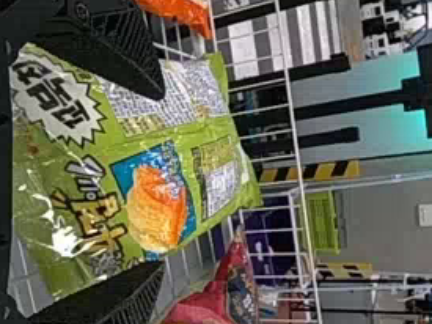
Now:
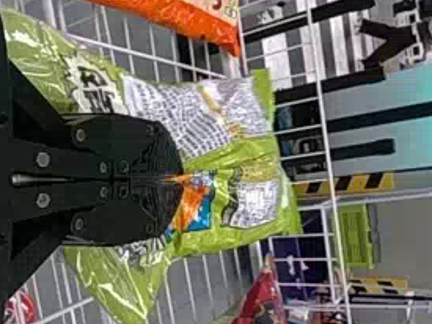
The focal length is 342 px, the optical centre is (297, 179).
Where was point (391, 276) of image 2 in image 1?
[356, 261]
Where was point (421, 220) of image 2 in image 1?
[385, 206]
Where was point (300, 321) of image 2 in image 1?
[269, 307]
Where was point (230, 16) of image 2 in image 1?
out of view
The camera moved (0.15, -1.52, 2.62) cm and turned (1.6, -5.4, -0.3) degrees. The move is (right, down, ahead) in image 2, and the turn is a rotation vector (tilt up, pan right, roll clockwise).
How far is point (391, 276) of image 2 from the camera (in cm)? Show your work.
Same point in image 1: (356, 261)
Lens distortion: small
Corrected for the turn = (356, 261) rotated by (-1.6, 5.4, 0.3) degrees = (390, 273)
Parallax in y = 273 - 276 = -3 px, too small to triangulate
Depth by eye ~ 202.8 cm
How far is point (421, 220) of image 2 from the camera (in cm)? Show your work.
Same point in image 1: (385, 206)
Lens distortion: small
Corrected for the turn = (385, 206) rotated by (-1.6, 5.4, 0.3) degrees = (420, 217)
Parallax in y = 217 - 220 = -3 px, too small to triangulate
Depth by eye ~ 192.2 cm
